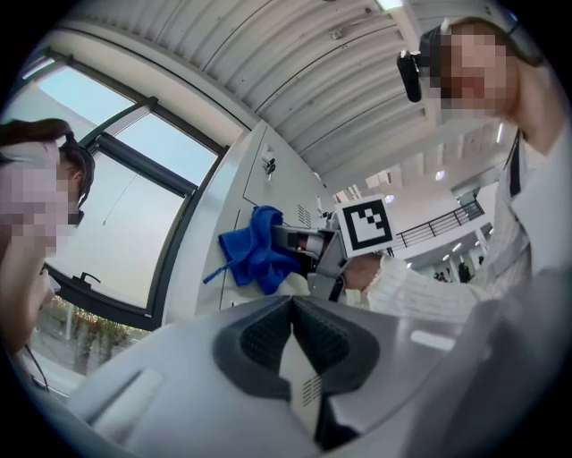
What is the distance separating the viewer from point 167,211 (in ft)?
2.237

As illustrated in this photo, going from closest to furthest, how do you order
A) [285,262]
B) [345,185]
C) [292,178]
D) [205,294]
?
[205,294] → [285,262] → [292,178] → [345,185]

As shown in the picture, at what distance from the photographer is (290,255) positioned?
7.84 inches

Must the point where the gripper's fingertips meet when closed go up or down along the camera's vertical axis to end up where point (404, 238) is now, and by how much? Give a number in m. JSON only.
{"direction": "down", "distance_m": 0.393}

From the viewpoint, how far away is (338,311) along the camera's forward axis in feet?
0.246

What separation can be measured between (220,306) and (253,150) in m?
0.363

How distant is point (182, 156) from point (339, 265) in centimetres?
139.9

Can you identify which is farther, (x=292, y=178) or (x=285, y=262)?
(x=292, y=178)

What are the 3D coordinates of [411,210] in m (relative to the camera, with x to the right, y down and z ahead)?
(5.701, -0.838, 4.893)

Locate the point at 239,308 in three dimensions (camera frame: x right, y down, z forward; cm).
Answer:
(-3.3, 5.3, 8.0)

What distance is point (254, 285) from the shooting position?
0.200 metres

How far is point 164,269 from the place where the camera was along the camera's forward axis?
54.8 centimetres

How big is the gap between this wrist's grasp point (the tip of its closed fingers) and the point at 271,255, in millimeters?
75

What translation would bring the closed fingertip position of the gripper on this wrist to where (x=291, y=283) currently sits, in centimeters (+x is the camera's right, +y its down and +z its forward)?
(0.1, 5.9, 15.7)

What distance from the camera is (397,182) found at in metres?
4.400

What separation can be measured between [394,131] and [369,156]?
1.696 ft

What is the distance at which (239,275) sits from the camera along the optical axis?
0.173 m

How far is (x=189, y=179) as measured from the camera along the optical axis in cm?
89.9

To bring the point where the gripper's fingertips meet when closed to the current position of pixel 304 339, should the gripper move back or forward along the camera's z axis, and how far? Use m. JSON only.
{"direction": "back", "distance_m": 0.021}

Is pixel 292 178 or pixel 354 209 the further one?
pixel 292 178

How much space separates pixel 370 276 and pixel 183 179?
44.52 inches

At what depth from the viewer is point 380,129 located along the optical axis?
51.07 inches

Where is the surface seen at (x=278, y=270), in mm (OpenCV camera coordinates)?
(-14, 63, 196)

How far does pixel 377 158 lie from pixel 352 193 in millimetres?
4099

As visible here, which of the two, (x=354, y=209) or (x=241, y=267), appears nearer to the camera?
(x=354, y=209)

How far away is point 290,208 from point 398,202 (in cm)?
719.1

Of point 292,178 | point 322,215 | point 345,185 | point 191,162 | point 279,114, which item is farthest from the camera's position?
point 345,185
